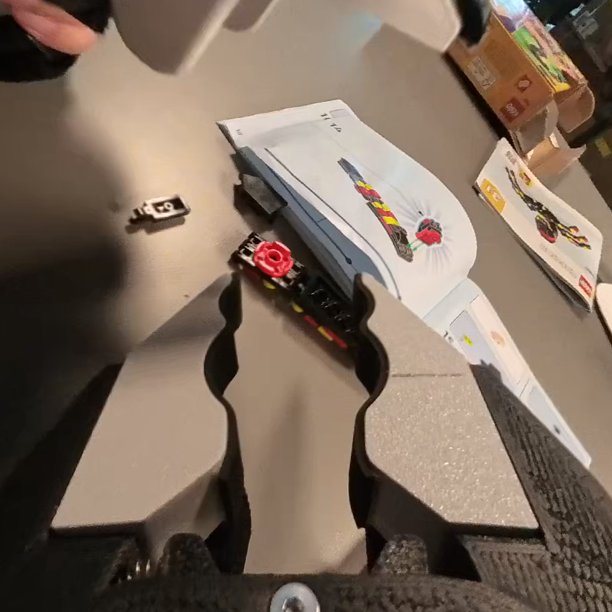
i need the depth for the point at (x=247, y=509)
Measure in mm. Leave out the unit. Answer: 136
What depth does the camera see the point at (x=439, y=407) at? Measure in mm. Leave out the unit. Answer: 83
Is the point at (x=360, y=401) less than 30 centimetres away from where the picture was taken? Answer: Yes
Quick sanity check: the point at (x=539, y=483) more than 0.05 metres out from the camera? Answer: Yes
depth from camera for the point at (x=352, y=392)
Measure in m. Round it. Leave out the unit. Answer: 0.18
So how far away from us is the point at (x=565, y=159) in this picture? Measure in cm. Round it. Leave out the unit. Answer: 43
